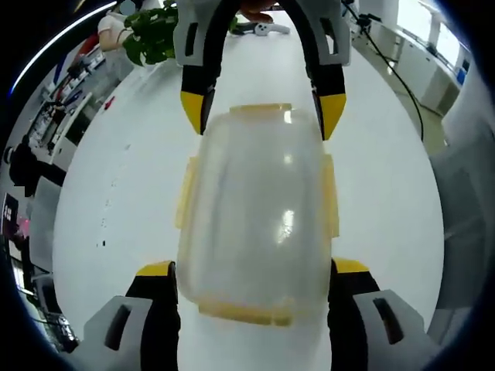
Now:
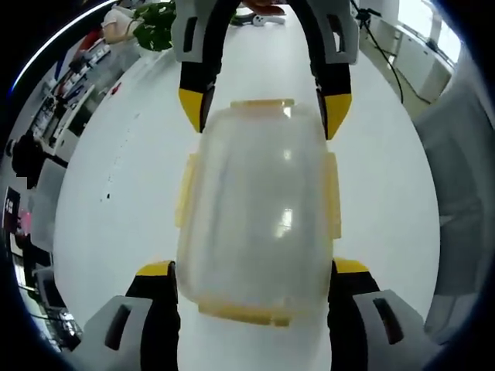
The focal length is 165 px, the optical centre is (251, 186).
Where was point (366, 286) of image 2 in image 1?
on the gripper
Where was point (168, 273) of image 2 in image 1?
on the gripper
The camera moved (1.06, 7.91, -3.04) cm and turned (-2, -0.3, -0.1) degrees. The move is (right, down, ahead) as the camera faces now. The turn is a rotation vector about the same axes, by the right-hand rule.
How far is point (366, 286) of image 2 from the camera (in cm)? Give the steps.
Same point in image 1: it moves with the camera, so can't triangulate
Depth: about 5.8 cm
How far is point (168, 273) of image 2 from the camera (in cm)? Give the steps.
Same point in image 1: it moves with the camera, so can't triangulate
Depth: about 7.7 cm
